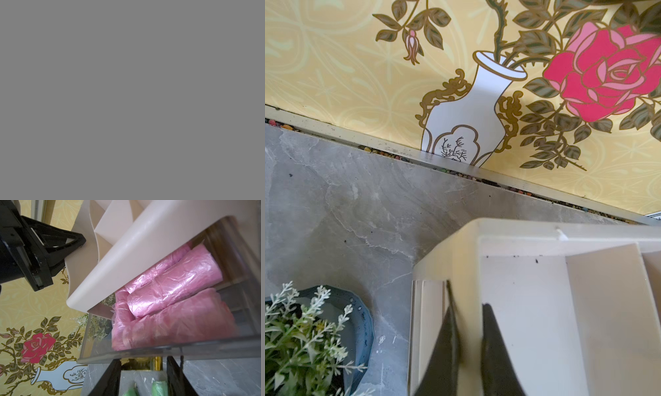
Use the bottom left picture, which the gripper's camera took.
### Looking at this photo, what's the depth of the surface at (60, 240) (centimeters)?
20 cm

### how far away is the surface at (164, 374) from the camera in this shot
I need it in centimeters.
27 cm

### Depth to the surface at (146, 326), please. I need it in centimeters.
11 cm

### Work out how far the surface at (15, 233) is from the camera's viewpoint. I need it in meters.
0.13 m

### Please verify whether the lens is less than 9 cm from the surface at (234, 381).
no

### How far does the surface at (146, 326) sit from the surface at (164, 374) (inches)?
9 in

